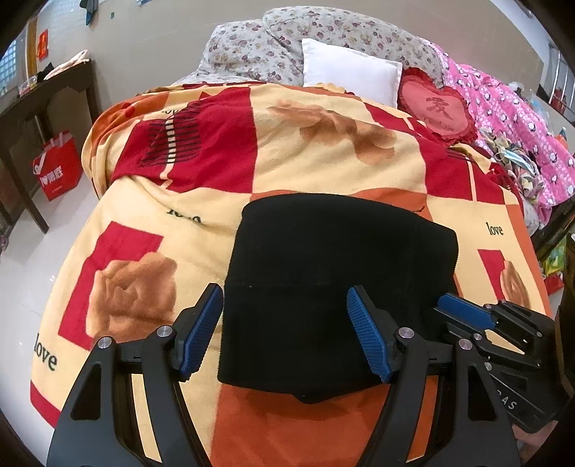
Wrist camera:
Q1. So how far is the white pillow located at (349,72) from the surface at (194,395) in millimetres?
A1. 884 mm

Q2. how far apart the black pants located at (323,273) and the red heart cushion located at (437,108)
Answer in millimetres.
A2. 933 mm

Q3. What distance is the black pants located at (323,273) from the camera at in millimetres?
A3. 141 mm

Q4. Range to the red heart cushion located at (437,108) in millimetres?
A4. 625 mm

Q5. For this image, is the surface at (345,398) less than 200 mm away from the camera? (Y/N)
A5. Y

Q6. From where the camera stands, is the surface at (207,369) or the white pillow located at (349,72) closer?
A6. the surface at (207,369)

